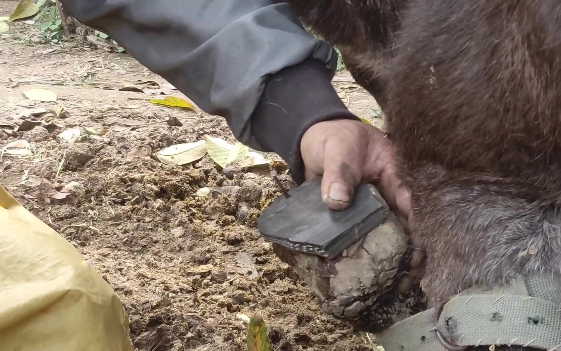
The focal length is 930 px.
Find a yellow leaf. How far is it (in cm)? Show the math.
Position in the image: (182, 153)
Edge pixels: (157, 158), (206, 148)
Apparent size = √((206 - 157)² + (158 - 148)²) = 50 px
True size ≈ 6.6 cm
Depth = focal length × true size / apparent size = 930 × 6.6 / 50 = 122.8 cm
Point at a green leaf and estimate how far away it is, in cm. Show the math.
Position in the image: (232, 153)
Edge pixels: (207, 146), (270, 162)
Apparent size = √((270 - 207)² + (162 - 146)²) = 65 px
True size ≈ 8.8 cm
Depth = focal length × true size / apparent size = 930 × 8.8 / 65 = 125.9 cm
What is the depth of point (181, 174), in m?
1.182
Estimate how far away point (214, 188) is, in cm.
117.9
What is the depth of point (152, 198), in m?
1.119
